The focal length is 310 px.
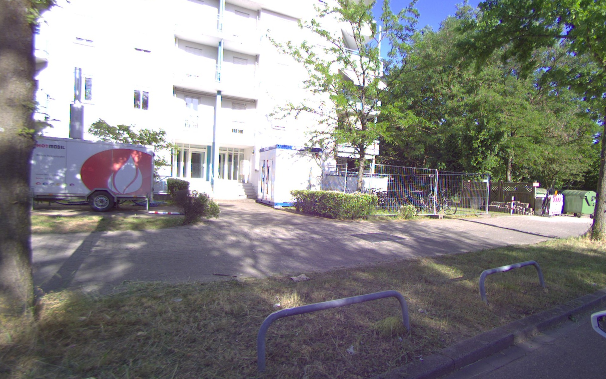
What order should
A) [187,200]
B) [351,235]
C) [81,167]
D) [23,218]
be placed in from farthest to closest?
[81,167], [187,200], [351,235], [23,218]

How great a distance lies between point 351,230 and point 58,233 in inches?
259

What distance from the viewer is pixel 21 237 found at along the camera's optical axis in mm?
2376

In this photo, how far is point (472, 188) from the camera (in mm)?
20332

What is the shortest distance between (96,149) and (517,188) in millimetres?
20315

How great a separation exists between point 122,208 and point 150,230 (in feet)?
14.3

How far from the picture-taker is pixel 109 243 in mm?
5652

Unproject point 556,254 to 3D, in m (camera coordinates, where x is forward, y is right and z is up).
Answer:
(6.79, 5.49, -1.31)

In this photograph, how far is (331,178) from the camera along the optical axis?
68.3ft

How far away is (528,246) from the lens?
24.7 feet

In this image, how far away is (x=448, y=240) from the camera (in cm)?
795

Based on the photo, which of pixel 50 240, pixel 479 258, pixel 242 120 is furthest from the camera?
pixel 242 120

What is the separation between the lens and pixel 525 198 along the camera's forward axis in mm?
17364

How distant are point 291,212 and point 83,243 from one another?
734 cm

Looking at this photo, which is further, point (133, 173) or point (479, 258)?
point (133, 173)

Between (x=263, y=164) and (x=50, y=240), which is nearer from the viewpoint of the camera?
(x=50, y=240)

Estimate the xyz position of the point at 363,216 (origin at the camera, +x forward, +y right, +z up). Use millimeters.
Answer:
(11199, 2110, -869)

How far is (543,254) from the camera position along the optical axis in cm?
682

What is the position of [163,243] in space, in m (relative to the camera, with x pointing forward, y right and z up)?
(5.81, -2.66, -0.94)

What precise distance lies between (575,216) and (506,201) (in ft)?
10.3

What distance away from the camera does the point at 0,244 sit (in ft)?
17.1

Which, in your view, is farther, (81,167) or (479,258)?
(81,167)

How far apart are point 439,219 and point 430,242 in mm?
4562
